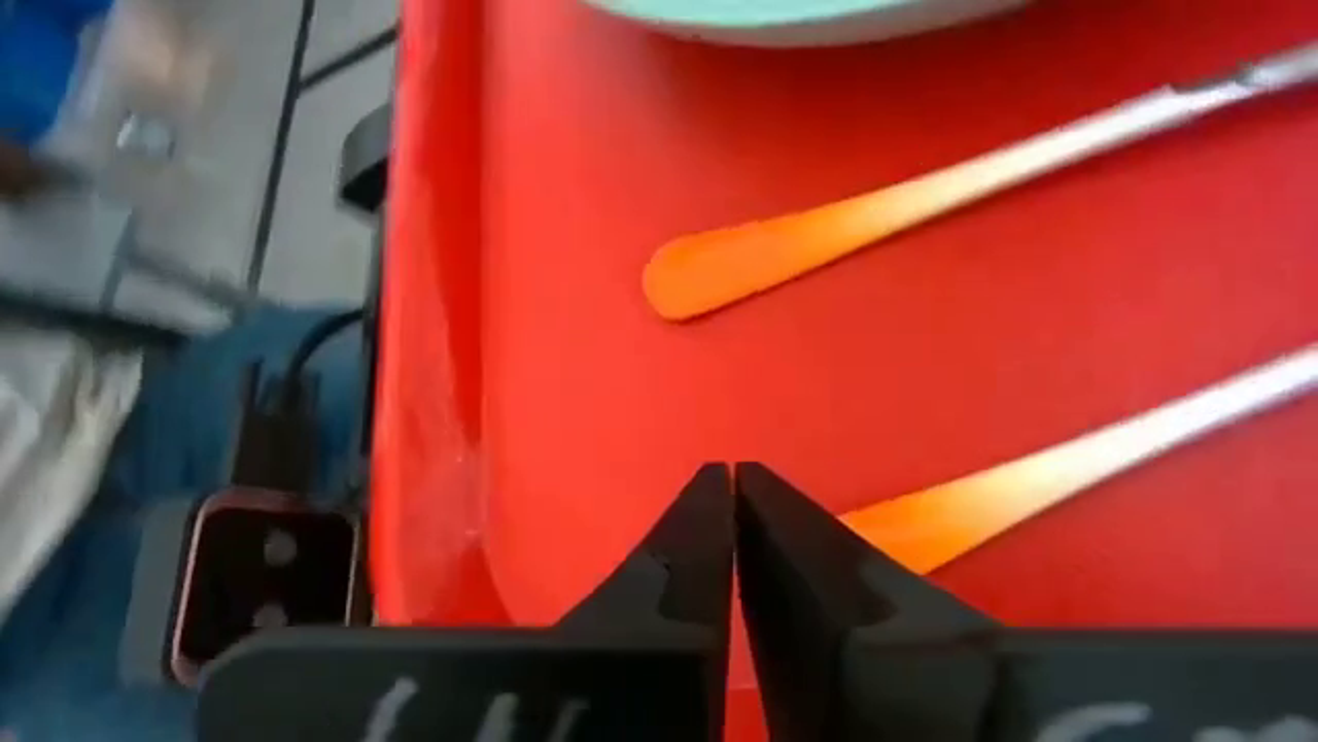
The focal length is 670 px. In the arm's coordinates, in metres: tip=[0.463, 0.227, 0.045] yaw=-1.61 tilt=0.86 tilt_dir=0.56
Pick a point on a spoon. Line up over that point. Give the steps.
Spoon: pixel (1030, 479)
Spot straight below the gripper: (801, 509)
Error right in the picture ≈ 0.041 m
Error up in the picture ≈ 0.003 m
Picture right, in the arm's axes = (cos(yaw), sin(yaw)) = (cos(-1.61), sin(-1.61)) = (-0.039, -0.999)
Picture up, in the arm's axes = (-sin(yaw), cos(yaw)) = (0.999, -0.039)
Move = error right * picture right + error up * picture up = 0.041 * (-0.039, -0.999) + 0.003 * (0.999, -0.039) = (0.001, -0.041) m
New position = tip + move = (0.463, 0.227) + (0.001, -0.041) = (0.464, 0.186) m
Distance to move = sqrt(0.001^2 + (-0.041)^2) = 0.041 m
Lined up already (within 0.02 m)? 0.041 >= 0.02, so no
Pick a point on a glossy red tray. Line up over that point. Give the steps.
Glossy red tray: pixel (445, 310)
Spot straight below the gripper: (801, 509)
Error right in the picture ≈ -0.095 m
Error up in the picture ≈ 0.059 m
Picture right, in the arm's axes = (cos(yaw), sin(yaw)) = (cos(-1.61), sin(-1.61)) = (-0.039, -0.999)
Picture up, in the arm's axes = (-sin(yaw), cos(yaw)) = (0.999, -0.039)
Move = error right * picture right + error up * picture up = -0.095 * (-0.039, -0.999) + 0.059 * (0.999, -0.039) = (0.063, 0.093) m
New position = tip + move = (0.463, 0.227) + (0.063, 0.093) = (0.526, 0.320) m
Distance to move = sqrt(0.063^2 + 0.093^2) = 0.112 m
Lined up already (within 0.02 m)? 0.112 >= 0.02, so no
